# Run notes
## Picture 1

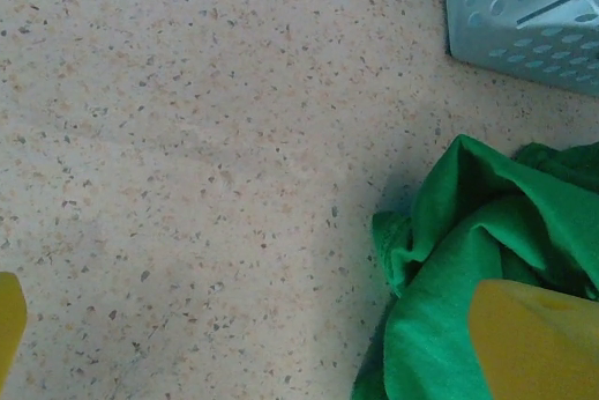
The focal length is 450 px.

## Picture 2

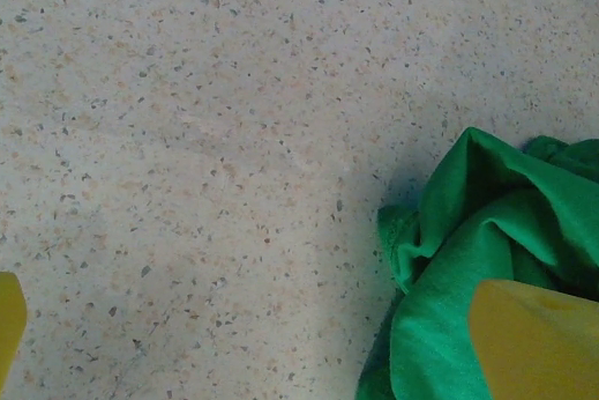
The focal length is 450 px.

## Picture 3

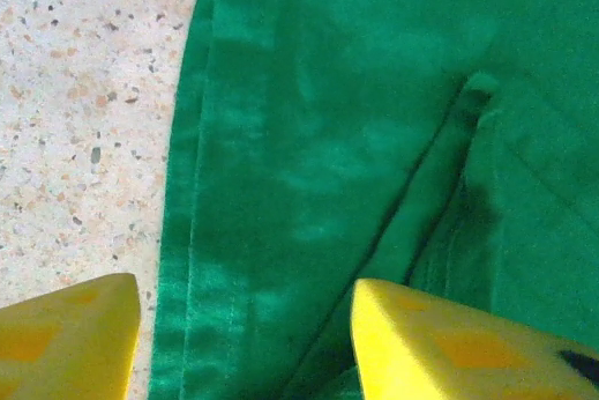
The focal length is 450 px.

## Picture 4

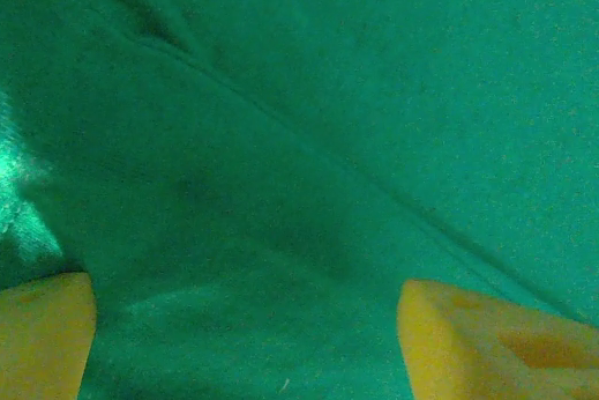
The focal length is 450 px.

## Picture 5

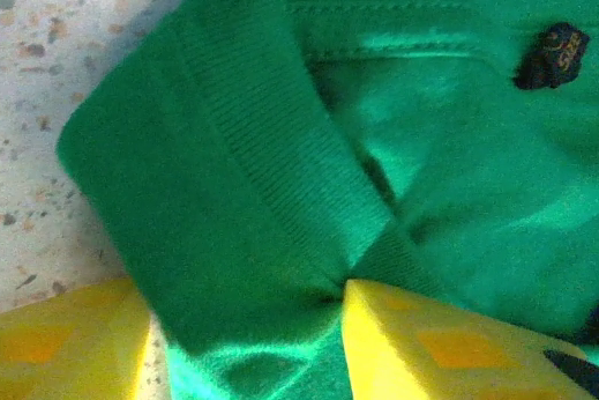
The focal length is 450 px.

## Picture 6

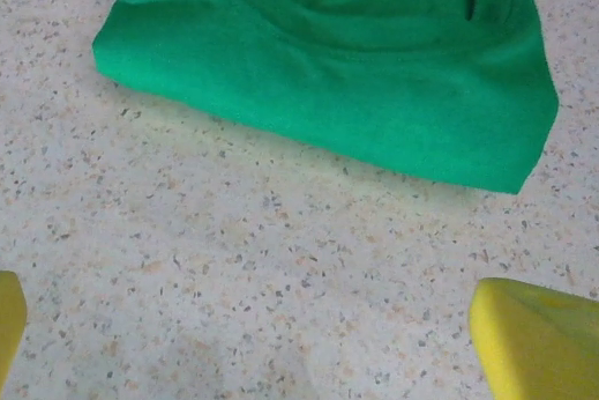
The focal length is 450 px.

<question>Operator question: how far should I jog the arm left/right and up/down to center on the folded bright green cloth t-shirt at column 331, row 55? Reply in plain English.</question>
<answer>Correction is 3.6 cm to the right and 1.6 cm up.</answer>
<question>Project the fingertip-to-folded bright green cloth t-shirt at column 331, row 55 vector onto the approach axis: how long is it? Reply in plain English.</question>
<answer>Roughly 11.8 cm ahead of the tips.</answer>
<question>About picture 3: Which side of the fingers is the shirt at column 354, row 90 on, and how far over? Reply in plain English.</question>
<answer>3.4 cm to the right, more or less.</answer>
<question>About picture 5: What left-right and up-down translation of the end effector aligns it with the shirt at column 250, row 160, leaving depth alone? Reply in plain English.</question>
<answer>0.1 cm to the right and 3.0 cm up.</answer>
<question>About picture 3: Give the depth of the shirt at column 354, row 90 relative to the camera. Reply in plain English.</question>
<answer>14.1 cm, roughly.</answer>
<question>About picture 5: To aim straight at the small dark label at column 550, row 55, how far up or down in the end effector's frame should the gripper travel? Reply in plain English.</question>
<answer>Approximately 3.8 cm up.</answer>
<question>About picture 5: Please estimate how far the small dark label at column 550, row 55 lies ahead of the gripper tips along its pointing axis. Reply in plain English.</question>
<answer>4.8 cm more.</answer>
